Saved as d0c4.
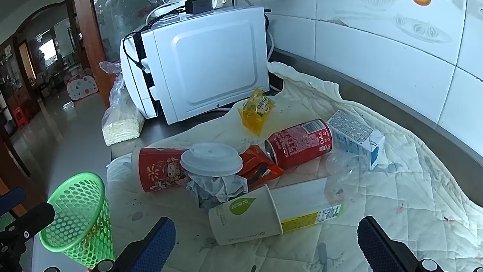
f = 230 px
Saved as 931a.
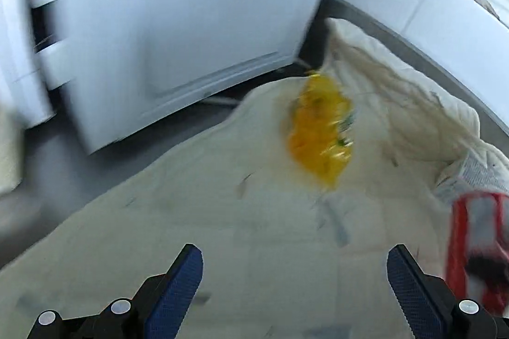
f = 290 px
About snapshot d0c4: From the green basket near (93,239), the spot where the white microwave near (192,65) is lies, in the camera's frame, 26 centimetres right, 41 centimetres up and 7 centimetres forward.
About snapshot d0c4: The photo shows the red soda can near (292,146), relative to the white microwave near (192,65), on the right.
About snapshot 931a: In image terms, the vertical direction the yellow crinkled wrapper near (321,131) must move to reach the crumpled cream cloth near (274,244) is down.
